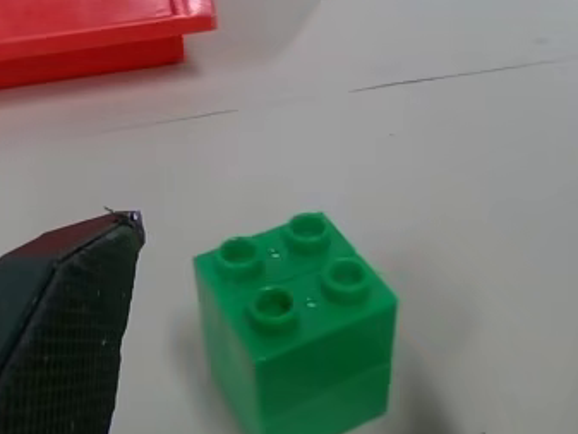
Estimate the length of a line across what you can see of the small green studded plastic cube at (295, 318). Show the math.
Actual span ≈ 4.6 cm
Endpoints: (254, 236), (350, 429)
Apparent span = √((350 − 254)² + (429 − 236)²) = 216 px
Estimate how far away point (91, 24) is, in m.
0.241
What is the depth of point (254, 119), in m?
0.250
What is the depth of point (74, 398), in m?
0.074
